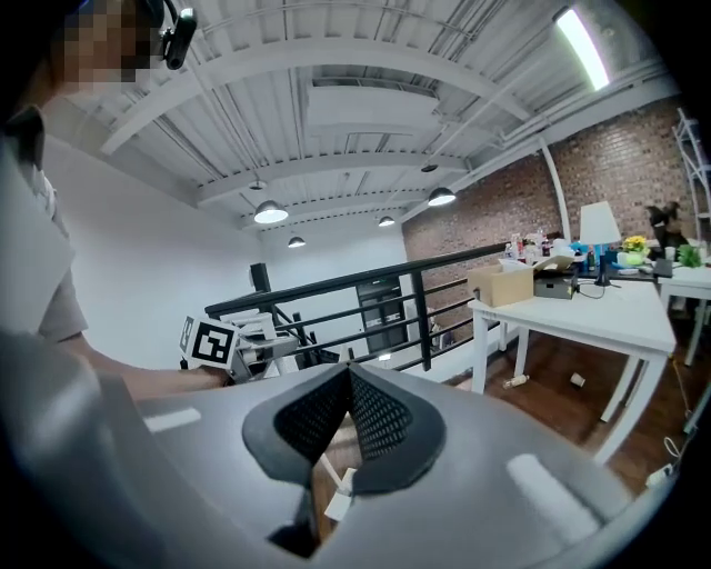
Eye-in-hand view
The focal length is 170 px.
nearer the camera, the point at column 332, row 226 or the point at column 301, row 168 ... The point at column 301, row 168.
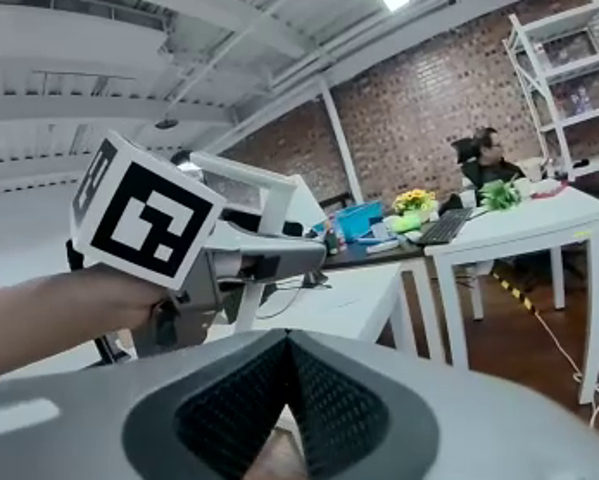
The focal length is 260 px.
nearer the camera, the point at column 275, row 19 or the point at column 256, row 66 ... The point at column 275, row 19.
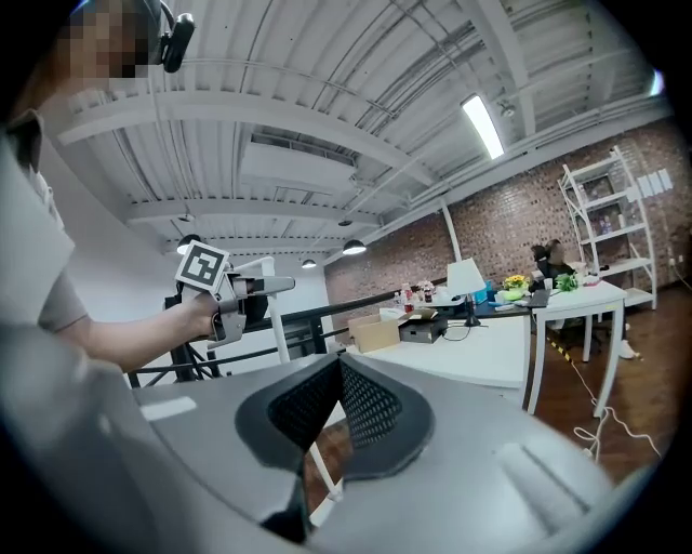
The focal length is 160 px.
nearer the camera, the point at column 399, row 232 or the point at column 330, row 197 ... The point at column 330, row 197.
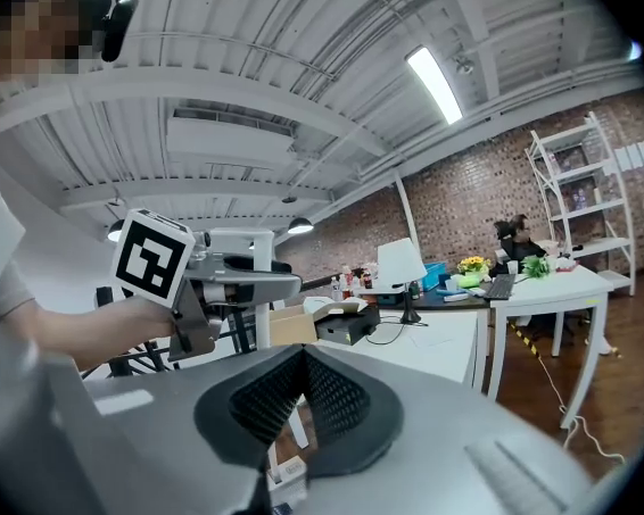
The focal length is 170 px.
nearer the camera, the point at column 446, row 201 or the point at column 372, row 239 ... The point at column 446, row 201.
